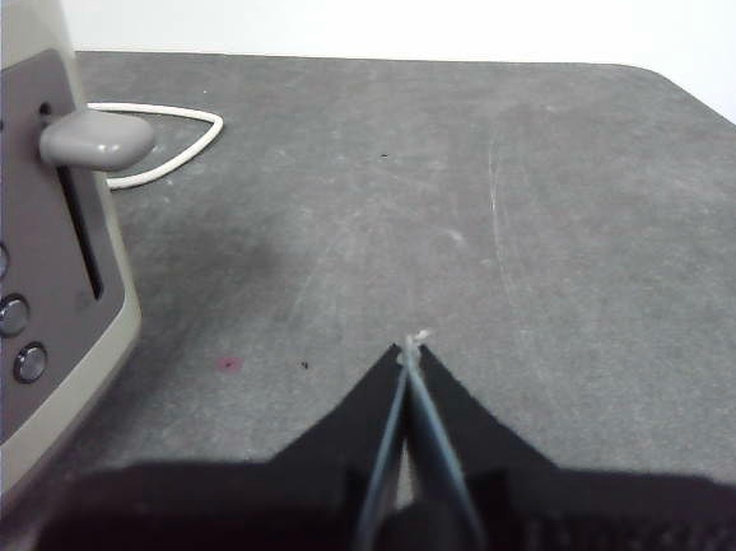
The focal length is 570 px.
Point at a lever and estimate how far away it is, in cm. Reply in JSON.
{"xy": [94, 140], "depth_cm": 18.6}
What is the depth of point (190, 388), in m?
0.269
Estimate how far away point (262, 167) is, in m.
0.459
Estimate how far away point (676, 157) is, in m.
0.526
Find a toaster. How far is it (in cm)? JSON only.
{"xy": [69, 303], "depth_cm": 21.0}
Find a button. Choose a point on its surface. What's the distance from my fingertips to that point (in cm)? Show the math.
Where the fingertips would meet: pixel (417, 354), depth ≈ 13.4 cm
Button: pixel (32, 359), depth ≈ 19.3 cm
Forward = object depth − fingertip depth = 19.3 − 13.4 = 5.9 cm
Right of the fingertips ≈ -12.9 cm
Down from the fingertips ≈ 1.3 cm
Straight-line distance = √(forward² + right² + down²) = √(5.9² + (-12.9)² + 1.3²) = 14.2 cm
